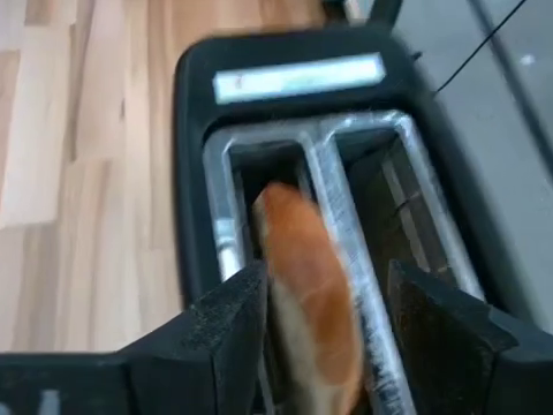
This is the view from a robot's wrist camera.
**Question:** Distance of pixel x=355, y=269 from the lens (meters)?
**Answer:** 0.137 m

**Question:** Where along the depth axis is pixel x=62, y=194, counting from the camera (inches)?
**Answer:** 12.0 in

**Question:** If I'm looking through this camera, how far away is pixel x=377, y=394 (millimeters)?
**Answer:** 122 mm

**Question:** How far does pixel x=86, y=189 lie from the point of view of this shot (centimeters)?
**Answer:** 30.8 cm

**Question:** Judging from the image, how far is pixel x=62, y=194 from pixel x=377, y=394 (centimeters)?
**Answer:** 28.3 cm

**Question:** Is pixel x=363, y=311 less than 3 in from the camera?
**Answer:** no

